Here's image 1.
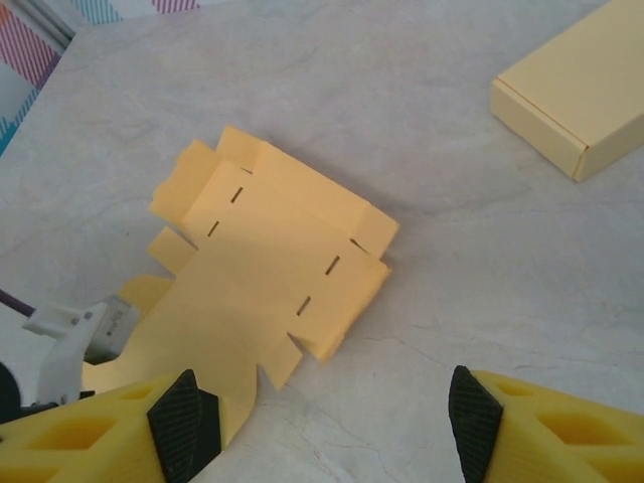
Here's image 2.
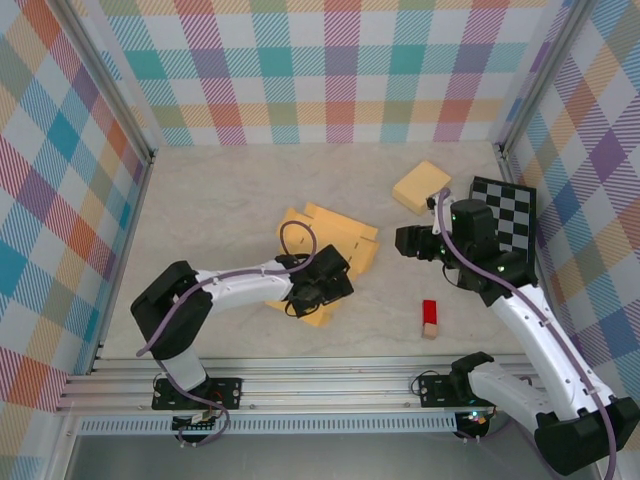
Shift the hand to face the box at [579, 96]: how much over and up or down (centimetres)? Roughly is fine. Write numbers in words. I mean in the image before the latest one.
right twenty-one centimetres, then up four centimetres

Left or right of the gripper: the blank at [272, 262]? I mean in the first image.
left

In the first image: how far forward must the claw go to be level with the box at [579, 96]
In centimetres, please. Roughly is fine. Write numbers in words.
twenty-six centimetres

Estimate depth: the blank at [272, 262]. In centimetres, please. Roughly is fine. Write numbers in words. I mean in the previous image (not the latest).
thirty-nine centimetres

